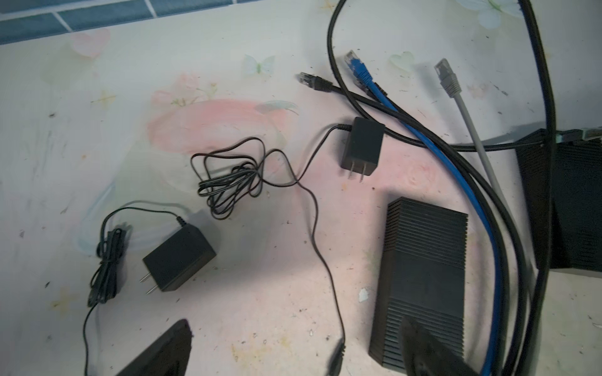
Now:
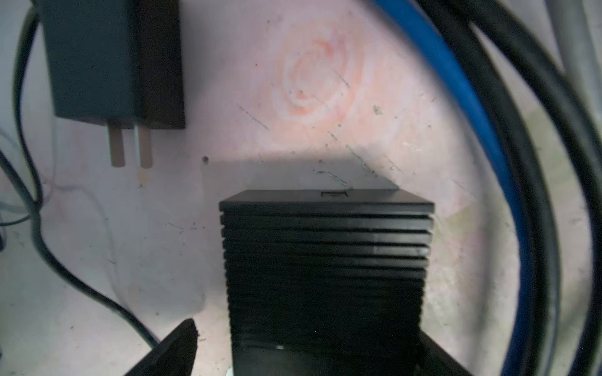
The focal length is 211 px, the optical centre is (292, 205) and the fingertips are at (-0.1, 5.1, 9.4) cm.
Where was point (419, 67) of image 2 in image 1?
[453, 183]
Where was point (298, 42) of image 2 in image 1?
[414, 163]
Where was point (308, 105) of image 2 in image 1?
[416, 182]
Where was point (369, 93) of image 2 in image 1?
[437, 186]
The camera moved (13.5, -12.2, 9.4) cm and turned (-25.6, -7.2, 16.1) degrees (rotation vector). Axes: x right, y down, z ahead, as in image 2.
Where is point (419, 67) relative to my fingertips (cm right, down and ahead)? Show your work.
Same point in image 1: (453, 183)
Lens distortion: small
Corrected for the turn = (453, 183) rotated by (25.6, 7.2, -16.1) degrees = (515, -6)
Disparity in x = 515 − 419 = 96 px
Pixels from centre = 515 − 292 = 223 px
Depth = (focal length × move right − pixels from centre × move ahead) ÷ disparity = (211 × 13.5 − 223 × 9.4) ÷ 96 = (2848.5 − 2096.2) ÷ 96 = 752.3 ÷ 96 = 7.8 cm
Right of the camera ≈ 4.7 cm
Down from the camera ≈ -4.8 cm
Offset = (right, down, depth) − fingertips = (4.7, -4.8, 7.8) − (-0.1, 5.1, 9.4) = (4.8, -9.9, -1.6) cm
Between the fingers? no
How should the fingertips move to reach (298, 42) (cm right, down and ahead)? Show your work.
Same point in image 1: (414, 163)
Lens distortion: small
Corrected for the turn = (414, 163) rotated by (25.6, 7.2, -16.1) degrees = (456, -19)
Disparity in x = 456 − 298 = 158 px
Pixels from centre = 456 − 292 = 164 px
Depth = (focal length × move right − pixels from centre × move ahead) ÷ disparity = (211 × 13.5 − 164 × 9.4) ÷ 158 = (2848.5 − 1541.6) ÷ 158 = 1306.9 ÷ 158 = 8.3 cm
Right of the camera ≈ 0.2 cm
Down from the camera ≈ -6.0 cm
Offset = (right, down, depth) − fingertips = (0.2, -6.0, 8.3) − (-0.1, 5.1, 9.4) = (0.3, -11.1, -1.1) cm
Between the fingers? no
